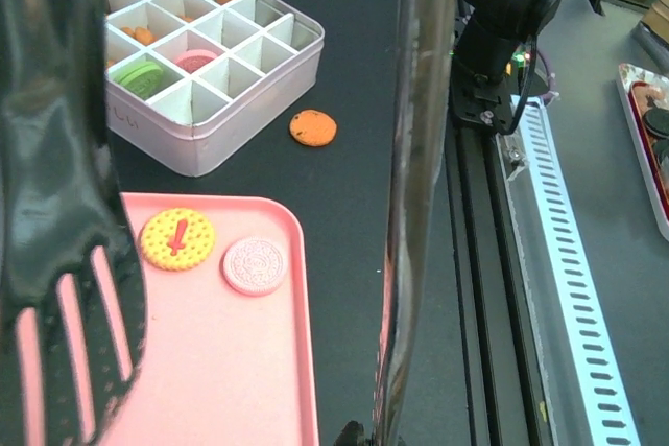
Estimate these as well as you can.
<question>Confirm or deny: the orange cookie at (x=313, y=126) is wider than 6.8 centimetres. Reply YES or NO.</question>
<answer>NO</answer>
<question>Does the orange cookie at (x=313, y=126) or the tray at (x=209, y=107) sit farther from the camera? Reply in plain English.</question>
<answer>It's the orange cookie.</answer>
